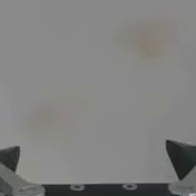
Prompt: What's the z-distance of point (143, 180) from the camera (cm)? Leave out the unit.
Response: 69.3

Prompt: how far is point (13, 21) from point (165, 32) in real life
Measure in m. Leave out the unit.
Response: 0.270

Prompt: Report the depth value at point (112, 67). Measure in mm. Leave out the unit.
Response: 654

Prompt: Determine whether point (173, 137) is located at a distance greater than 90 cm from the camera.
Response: No

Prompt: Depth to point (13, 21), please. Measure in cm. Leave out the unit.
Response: 62.7

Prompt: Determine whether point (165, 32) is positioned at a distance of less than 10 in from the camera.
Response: No

